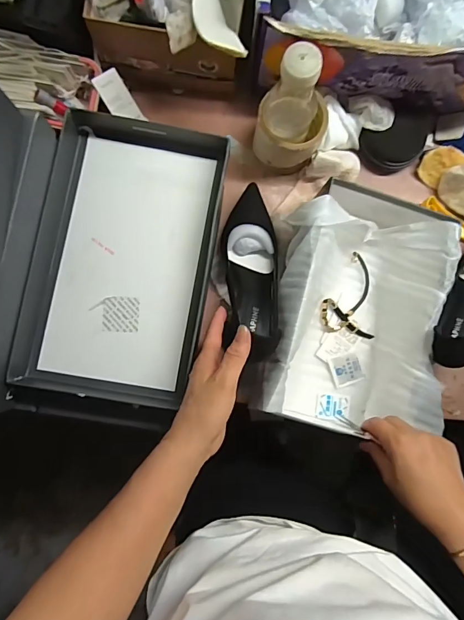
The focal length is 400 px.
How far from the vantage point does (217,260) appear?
55.3 cm

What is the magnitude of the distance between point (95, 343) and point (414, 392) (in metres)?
0.376

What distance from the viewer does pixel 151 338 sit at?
18.00 inches

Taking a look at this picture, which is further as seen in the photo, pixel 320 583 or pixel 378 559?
pixel 378 559

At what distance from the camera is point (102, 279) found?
45.7cm

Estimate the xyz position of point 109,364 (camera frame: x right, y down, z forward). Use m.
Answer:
(-0.138, 0.061, 0.452)

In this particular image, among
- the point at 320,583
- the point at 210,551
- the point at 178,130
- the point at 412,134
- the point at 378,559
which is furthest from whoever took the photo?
the point at 412,134

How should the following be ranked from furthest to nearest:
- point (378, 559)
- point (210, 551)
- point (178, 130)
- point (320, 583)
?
1. point (178, 130)
2. point (210, 551)
3. point (378, 559)
4. point (320, 583)

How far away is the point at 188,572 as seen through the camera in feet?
1.192

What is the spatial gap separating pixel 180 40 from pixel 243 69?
0.107 metres

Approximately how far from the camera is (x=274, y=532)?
37.4 cm

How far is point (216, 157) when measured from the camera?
0.449 meters

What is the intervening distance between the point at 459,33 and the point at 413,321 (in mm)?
342

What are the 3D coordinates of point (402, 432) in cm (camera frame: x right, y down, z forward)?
(17.6, 12.6, 41.3)

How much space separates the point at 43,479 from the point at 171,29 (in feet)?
3.982

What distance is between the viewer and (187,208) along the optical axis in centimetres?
47.3

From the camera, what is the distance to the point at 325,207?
1.551 ft

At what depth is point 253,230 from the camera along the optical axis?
0.518 metres

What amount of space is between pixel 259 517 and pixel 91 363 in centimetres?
23.8

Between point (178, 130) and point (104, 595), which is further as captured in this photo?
point (178, 130)

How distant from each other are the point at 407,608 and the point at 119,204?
46.7 cm

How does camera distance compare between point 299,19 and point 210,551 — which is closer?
point 210,551

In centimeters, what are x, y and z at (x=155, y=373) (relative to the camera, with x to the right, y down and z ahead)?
(-8.6, 7.2, 45.3)
